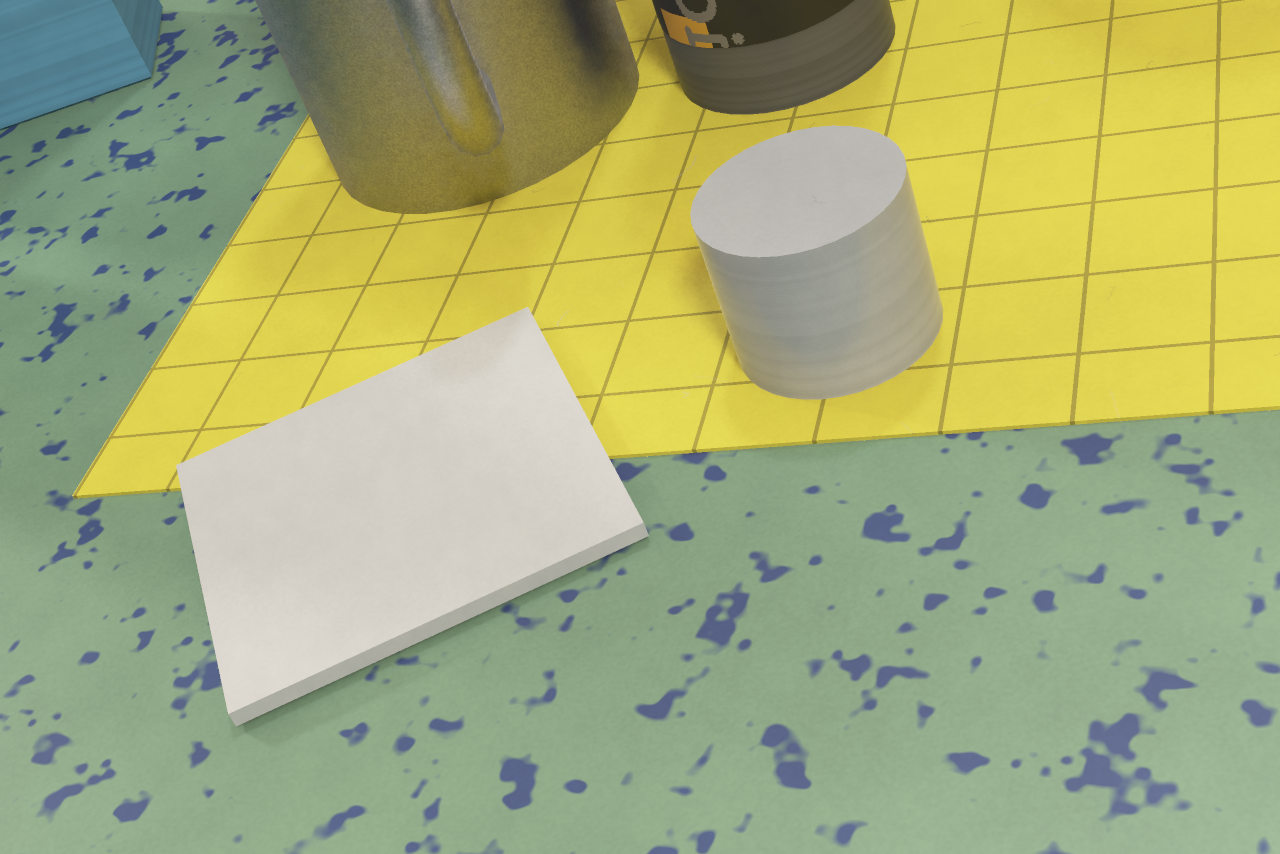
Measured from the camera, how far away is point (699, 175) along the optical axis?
14.38 inches

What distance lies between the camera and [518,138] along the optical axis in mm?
375

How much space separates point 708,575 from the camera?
283mm

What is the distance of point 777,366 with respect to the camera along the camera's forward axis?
0.303 m

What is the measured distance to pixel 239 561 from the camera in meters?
0.313

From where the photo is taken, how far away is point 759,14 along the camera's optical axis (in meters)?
0.361

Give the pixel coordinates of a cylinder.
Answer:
[819,261]

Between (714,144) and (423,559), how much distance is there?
11.4 centimetres

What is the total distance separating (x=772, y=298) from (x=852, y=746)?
74 mm

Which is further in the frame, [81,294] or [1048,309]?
[81,294]

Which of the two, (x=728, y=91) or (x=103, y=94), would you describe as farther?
(x=103, y=94)

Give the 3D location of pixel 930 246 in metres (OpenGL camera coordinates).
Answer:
(0.049, 0.030, -0.327)

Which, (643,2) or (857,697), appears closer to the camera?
(857,697)

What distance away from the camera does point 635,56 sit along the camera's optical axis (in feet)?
1.340

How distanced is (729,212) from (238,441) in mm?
98

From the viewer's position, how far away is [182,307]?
15.24 inches

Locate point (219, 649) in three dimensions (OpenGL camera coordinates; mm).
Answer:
(-64, -34, -298)

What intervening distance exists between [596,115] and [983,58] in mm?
75
